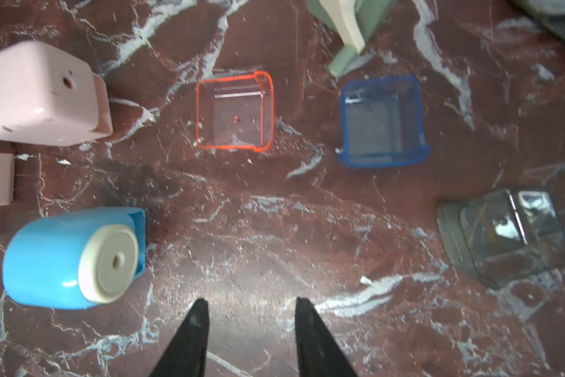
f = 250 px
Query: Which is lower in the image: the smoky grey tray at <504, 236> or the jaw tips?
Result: The jaw tips
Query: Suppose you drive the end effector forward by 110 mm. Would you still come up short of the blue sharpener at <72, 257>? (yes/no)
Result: No
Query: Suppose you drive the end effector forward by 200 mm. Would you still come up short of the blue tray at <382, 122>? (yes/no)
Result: No
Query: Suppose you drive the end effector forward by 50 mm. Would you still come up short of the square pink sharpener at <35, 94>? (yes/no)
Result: Yes
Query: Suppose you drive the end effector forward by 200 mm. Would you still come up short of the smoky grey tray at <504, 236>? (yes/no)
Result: No
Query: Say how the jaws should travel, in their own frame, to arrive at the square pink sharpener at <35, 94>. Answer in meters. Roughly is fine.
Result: left: 0.14, then up: 0.06, then forward: 0.10
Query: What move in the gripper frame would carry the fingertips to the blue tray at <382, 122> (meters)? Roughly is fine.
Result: right: 0.11, then up: 0.03, then forward: 0.13
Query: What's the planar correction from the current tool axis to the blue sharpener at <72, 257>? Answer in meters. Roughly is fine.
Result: left: 0.11, then down: 0.03
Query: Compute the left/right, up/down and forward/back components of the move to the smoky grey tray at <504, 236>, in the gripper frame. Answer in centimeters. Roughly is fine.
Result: right: 19, then down: 4, then forward: 8
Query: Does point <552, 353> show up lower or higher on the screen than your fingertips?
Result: Lower
